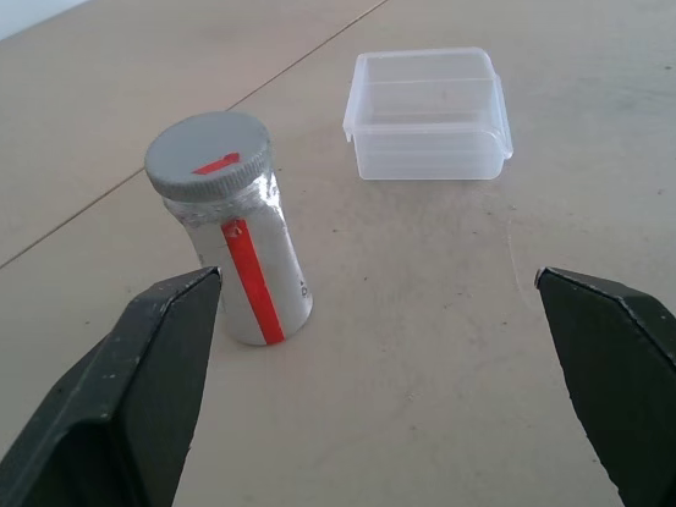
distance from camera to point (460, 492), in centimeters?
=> 15.9 cm, roughly.
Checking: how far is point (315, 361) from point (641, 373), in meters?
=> Somewhere around 0.148 m.
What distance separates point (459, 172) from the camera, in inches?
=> About 10.8 in.
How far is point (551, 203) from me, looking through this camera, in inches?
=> Estimated at 10.1 in.
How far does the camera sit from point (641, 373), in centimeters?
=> It's about 7.0 cm away.
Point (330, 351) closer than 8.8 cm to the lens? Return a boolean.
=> False
